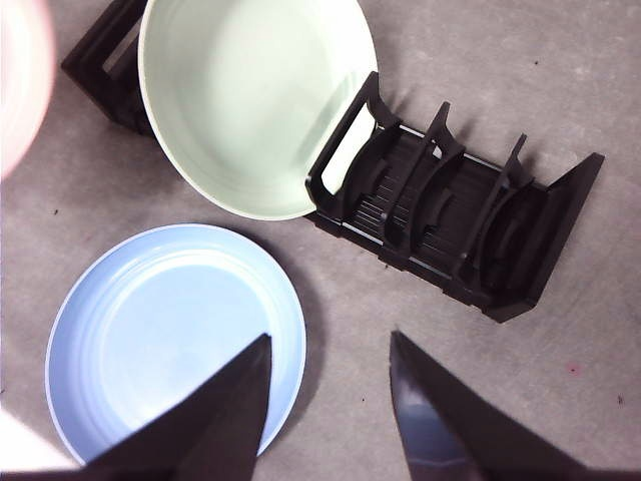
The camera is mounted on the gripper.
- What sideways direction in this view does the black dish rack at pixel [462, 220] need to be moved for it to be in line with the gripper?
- Left
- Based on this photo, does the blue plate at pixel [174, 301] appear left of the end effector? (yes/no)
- Yes
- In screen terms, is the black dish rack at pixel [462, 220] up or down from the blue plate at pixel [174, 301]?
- Up
